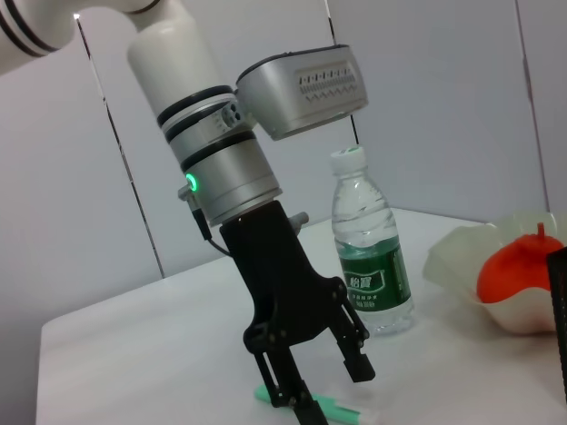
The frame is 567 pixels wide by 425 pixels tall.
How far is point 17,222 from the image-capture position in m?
0.84

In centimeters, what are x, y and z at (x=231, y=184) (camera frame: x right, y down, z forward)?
(-3.4, -1.8, 35.5)

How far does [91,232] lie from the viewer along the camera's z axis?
881 mm

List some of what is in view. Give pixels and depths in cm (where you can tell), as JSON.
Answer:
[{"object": "stick", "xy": [331, 415]}, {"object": "orange", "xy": [519, 265], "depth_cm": 46.6}, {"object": "bottle", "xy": [369, 246], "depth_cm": 50.1}]

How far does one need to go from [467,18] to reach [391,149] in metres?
0.29

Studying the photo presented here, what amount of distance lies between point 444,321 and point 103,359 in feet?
1.29

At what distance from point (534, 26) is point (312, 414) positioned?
1.587 feet

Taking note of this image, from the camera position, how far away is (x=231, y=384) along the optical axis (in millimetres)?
515

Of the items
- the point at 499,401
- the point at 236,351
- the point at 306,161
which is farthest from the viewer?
the point at 306,161

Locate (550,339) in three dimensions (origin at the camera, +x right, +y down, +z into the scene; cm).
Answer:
(21.9, 10.4, 45.5)

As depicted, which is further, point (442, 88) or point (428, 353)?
point (442, 88)

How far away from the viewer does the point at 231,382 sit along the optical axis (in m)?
0.52

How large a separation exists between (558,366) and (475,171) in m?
0.39

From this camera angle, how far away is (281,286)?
356mm

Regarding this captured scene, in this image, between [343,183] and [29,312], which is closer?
[343,183]

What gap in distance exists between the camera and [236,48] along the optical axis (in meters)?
0.92

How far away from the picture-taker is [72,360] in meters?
0.67

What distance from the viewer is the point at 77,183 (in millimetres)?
862
